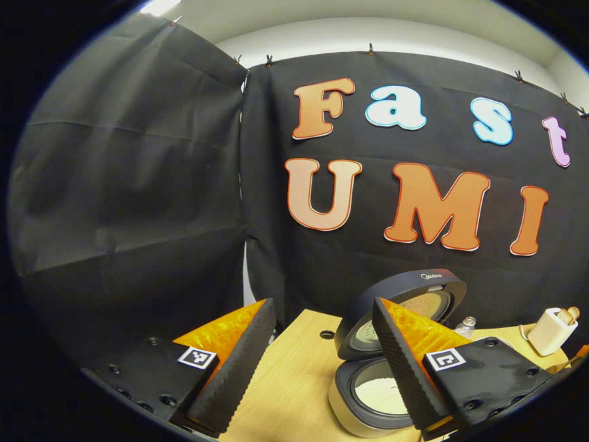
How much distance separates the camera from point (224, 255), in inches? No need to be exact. 36 inches.
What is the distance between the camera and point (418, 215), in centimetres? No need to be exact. It's roughly 65 centimetres from the lens.
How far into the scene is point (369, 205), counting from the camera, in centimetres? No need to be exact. About 74 centimetres.
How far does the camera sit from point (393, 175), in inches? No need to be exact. Depth: 27 inches.
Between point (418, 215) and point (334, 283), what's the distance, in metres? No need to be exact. Somewhere around 0.48 metres.
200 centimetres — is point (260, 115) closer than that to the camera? Yep
